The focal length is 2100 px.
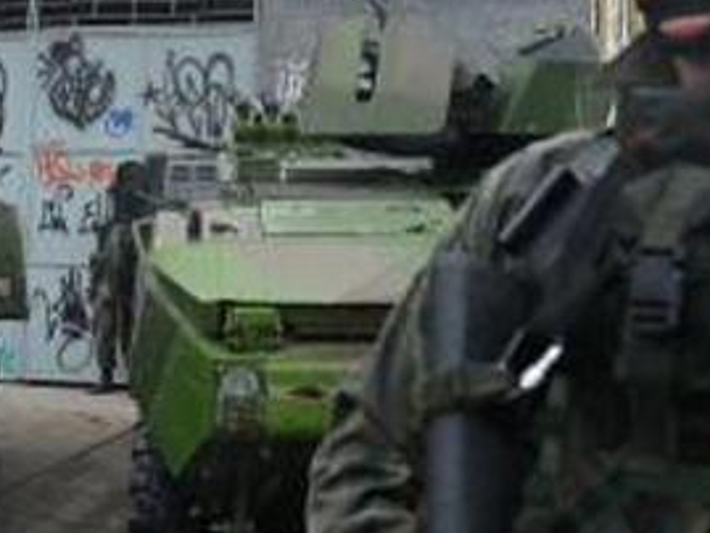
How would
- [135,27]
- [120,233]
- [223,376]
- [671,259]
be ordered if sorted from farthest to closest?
[135,27] > [120,233] > [223,376] > [671,259]

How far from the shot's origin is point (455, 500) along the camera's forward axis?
1.82 m

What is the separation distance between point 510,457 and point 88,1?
12.7m

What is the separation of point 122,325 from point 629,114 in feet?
22.1

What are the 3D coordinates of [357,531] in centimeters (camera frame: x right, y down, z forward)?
(0, 26, 208)

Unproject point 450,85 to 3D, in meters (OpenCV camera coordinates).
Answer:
(0.31, -0.59, 6.85)

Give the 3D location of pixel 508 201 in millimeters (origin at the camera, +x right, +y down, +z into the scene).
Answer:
(153, -65, 2102)

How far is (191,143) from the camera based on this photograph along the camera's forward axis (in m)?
7.79

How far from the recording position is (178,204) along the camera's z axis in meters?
6.83

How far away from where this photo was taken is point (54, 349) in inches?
569

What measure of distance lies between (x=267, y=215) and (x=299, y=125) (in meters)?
0.93

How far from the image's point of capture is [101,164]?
14.2 metres

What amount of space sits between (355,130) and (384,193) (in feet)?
0.77

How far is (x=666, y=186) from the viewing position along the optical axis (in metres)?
1.78

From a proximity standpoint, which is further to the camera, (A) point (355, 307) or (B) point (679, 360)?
(A) point (355, 307)

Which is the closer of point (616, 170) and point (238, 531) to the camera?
point (616, 170)

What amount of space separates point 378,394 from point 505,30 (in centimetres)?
1074

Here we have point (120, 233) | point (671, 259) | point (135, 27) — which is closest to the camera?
point (671, 259)

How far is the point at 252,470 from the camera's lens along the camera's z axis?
222 inches

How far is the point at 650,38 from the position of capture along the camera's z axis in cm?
194

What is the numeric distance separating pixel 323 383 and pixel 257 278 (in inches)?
16.6

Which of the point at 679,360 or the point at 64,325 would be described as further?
the point at 64,325

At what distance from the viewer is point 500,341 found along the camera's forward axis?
187 centimetres
